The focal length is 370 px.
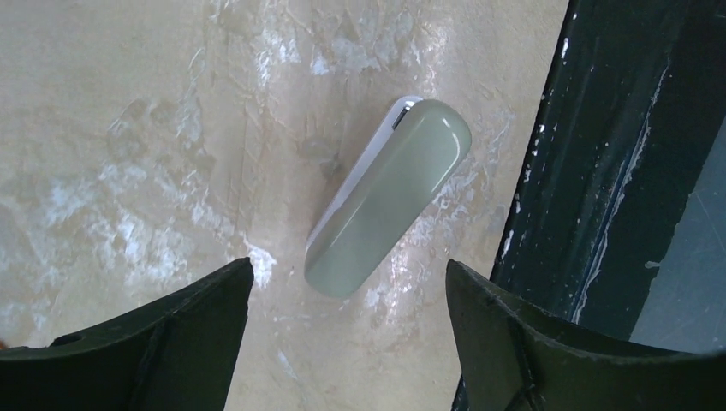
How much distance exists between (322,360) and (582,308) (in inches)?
6.83

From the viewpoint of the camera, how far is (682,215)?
232mm

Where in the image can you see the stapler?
(389, 197)

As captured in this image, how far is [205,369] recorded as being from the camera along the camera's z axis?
0.10m

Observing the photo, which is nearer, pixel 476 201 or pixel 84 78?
pixel 84 78

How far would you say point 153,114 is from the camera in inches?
6.96

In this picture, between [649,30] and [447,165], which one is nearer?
[447,165]

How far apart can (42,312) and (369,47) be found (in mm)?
223

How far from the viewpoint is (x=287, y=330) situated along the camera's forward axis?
0.22m

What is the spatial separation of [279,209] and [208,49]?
8.5cm

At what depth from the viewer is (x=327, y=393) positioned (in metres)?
0.24

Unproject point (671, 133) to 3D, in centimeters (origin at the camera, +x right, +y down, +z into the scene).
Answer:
(17.8, -4.4, 21.4)

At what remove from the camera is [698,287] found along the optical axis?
25.0cm

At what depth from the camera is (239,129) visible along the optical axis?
0.18 meters

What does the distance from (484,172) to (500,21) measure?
79 millimetres

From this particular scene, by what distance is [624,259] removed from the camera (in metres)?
0.23

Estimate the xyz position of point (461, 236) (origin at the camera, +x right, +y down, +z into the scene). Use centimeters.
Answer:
(5.6, 1.7, 22.1)

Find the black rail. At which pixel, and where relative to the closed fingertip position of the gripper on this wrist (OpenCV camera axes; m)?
(599, 171), offset (0.146, -0.046, 0.070)

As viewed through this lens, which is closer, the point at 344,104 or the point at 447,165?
the point at 447,165
